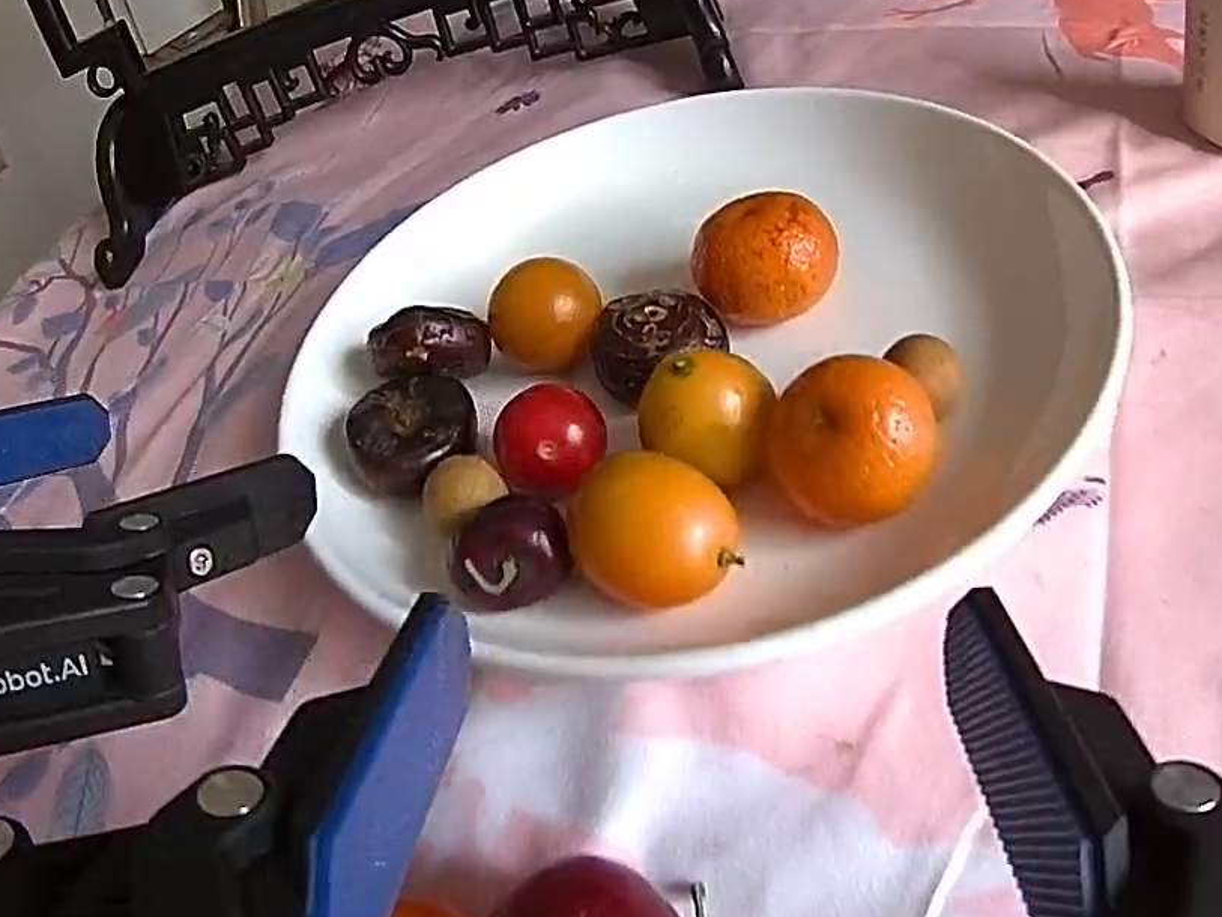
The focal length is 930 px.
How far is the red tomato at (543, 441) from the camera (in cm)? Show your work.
True size ≈ 3.0 cm
Edge pixels: (507, 482), (585, 396)
Size in pixels = √((585 - 507)² + (482 - 396)²) = 116 px
Distance = focal length × true size / size in pixels = 930 × 3.0 / 116 = 24.1 cm
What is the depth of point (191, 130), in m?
0.498
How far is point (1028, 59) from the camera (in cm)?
41.9
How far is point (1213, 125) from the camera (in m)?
0.328
